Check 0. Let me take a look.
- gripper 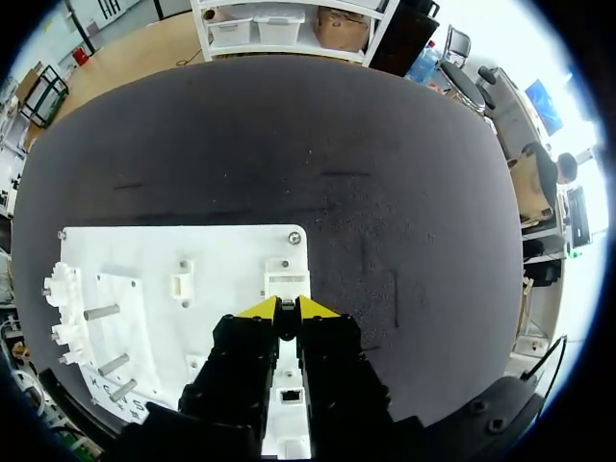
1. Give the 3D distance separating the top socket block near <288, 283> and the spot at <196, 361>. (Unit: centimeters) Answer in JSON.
{"value_cm": 10.6}
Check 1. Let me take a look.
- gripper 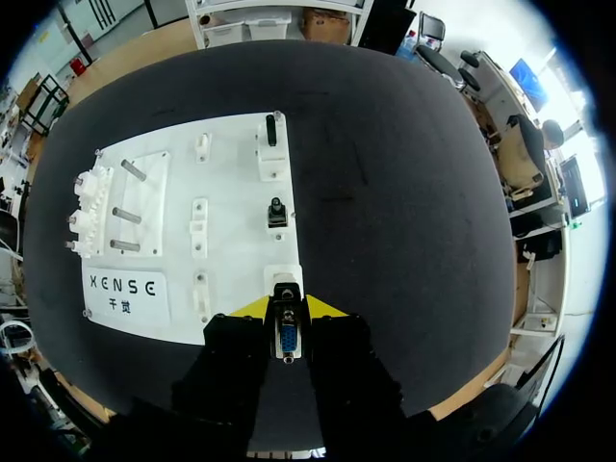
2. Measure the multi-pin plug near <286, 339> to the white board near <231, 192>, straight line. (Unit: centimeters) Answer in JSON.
{"value_cm": 14.7}
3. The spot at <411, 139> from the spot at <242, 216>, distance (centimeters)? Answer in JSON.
{"value_cm": 25.3}
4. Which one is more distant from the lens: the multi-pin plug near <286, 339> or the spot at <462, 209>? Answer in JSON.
{"value": "spot at <462, 209>"}
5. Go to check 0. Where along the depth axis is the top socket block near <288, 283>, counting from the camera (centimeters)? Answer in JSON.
{"value_cm": 12.5}
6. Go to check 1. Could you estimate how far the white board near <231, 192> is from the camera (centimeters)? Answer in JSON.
{"value_cm": 19.5}
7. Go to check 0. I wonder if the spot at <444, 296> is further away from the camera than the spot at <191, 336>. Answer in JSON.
{"value": true}
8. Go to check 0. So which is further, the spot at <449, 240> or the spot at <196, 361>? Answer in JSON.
{"value": "spot at <449, 240>"}
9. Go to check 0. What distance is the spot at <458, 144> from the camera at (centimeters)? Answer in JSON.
{"value_cm": 20.8}
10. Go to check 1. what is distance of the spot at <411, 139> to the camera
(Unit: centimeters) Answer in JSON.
{"value_cm": 24.3}
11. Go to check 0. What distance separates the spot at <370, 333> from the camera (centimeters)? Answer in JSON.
{"value_cm": 15.2}
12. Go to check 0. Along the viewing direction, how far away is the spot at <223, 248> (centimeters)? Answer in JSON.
{"value_cm": 14.4}
